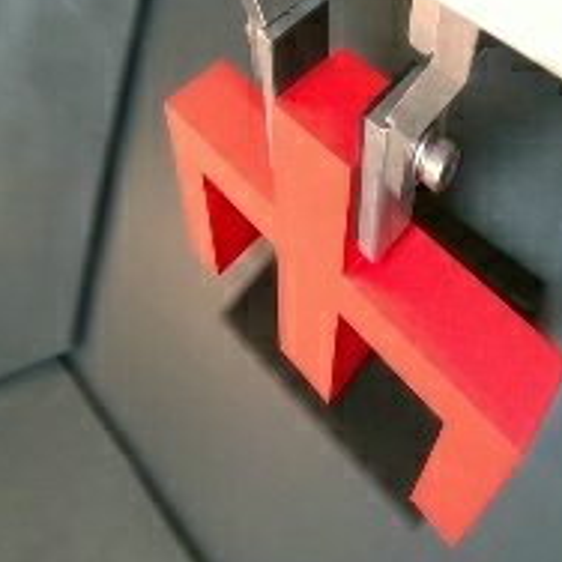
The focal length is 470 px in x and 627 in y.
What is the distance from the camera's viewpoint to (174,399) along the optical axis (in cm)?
32.7

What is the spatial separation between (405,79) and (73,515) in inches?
13.22

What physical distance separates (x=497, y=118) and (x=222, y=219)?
0.123 m

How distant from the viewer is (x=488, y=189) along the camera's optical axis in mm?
195

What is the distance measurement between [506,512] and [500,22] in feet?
0.595

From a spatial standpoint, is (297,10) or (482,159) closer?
(297,10)

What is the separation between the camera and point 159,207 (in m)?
0.319

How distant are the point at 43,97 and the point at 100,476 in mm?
204

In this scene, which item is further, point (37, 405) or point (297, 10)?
point (37, 405)

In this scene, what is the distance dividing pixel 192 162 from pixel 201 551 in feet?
0.731

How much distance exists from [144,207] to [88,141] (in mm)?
50

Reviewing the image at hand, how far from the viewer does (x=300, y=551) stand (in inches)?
10.75

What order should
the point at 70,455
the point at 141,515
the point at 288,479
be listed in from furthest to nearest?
the point at 70,455, the point at 141,515, the point at 288,479

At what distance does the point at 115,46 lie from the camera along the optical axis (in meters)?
0.307

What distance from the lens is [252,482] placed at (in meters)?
0.291

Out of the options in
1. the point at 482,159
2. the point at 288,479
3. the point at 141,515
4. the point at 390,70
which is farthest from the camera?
the point at 141,515

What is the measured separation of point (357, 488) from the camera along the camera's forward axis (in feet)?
0.808

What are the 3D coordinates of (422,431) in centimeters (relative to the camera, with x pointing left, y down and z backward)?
(-6.3, 5.0, -20.3)

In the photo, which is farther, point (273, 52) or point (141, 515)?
point (141, 515)

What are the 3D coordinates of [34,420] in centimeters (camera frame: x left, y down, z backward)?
(19.4, 8.3, -37.9)

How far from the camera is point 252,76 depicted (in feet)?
0.865

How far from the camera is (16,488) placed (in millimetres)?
358

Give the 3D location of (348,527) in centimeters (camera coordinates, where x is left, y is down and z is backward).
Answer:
(-3.7, 10.1, -25.2)
